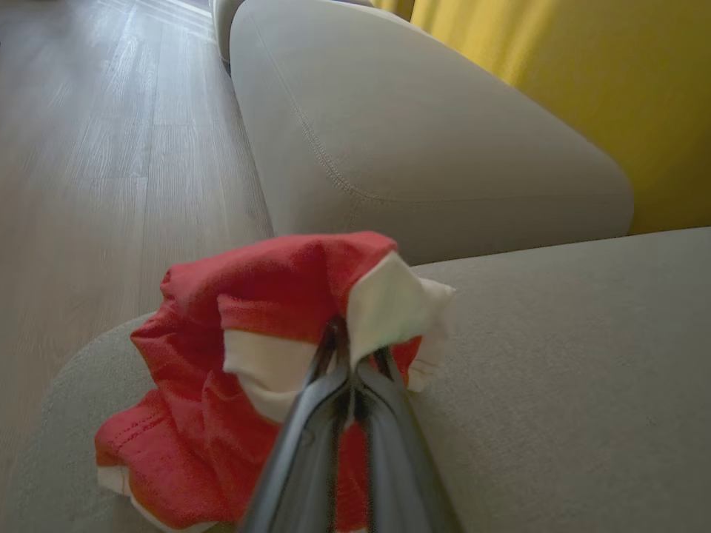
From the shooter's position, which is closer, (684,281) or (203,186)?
(684,281)

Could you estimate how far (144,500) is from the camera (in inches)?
5.56

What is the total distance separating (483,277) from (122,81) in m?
1.588

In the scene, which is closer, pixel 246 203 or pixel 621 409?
pixel 621 409

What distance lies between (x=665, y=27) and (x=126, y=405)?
2.786 feet

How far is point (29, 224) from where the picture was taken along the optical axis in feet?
2.540

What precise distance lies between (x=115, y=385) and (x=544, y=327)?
0.313 metres

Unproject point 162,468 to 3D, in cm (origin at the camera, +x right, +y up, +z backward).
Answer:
(-7.7, -8.1, -14.4)

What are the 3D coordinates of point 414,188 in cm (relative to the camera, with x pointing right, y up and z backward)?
(7.2, 9.5, -45.2)

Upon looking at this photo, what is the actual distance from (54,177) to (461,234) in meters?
1.004

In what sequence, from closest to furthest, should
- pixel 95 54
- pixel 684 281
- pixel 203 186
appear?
pixel 684 281, pixel 203 186, pixel 95 54

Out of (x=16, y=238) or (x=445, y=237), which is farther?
(x=16, y=238)

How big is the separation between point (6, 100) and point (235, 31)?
0.783 meters

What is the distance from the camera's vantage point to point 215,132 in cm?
118.2

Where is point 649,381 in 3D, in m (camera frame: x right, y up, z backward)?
(0.219, -0.086, -0.275)

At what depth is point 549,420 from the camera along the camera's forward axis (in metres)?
0.235

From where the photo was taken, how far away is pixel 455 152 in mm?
513

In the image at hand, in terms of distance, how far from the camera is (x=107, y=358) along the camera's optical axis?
0.247 m

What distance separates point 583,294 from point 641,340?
0.056m

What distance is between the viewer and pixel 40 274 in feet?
2.252

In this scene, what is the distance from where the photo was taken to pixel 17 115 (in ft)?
3.541

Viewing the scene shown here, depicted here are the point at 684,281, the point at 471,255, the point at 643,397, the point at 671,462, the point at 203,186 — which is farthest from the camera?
the point at 203,186

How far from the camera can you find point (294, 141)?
0.559 metres
